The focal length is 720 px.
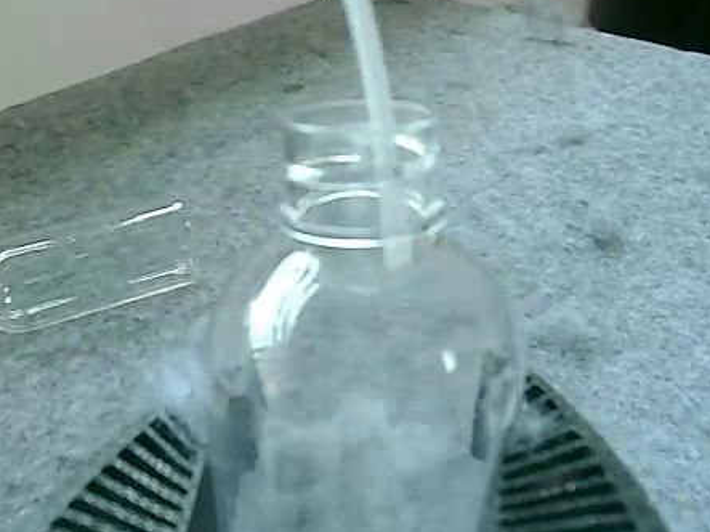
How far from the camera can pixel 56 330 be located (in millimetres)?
307

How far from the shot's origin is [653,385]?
297 mm

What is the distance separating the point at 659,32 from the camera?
1233mm

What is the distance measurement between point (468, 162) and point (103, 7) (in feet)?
0.946

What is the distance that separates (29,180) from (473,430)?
0.377m

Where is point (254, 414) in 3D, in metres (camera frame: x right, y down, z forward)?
(-0.015, 0.022, 0.107)

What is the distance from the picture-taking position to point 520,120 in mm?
489

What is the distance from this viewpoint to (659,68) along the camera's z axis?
0.568 m

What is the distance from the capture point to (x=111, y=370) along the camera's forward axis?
28.9cm

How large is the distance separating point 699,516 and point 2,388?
25.7cm

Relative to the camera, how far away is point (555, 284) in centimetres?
34.7

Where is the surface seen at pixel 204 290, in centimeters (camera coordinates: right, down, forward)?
(-7.0, 1.2, 33.3)

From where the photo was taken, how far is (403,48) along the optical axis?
0.599m

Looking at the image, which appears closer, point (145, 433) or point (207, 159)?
point (145, 433)

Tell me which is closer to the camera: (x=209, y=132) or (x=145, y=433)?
(x=145, y=433)

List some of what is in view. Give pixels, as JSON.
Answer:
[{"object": "clear open bottle", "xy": [358, 417]}]

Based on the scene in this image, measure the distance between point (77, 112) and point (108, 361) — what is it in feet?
0.838

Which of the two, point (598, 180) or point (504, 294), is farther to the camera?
point (598, 180)
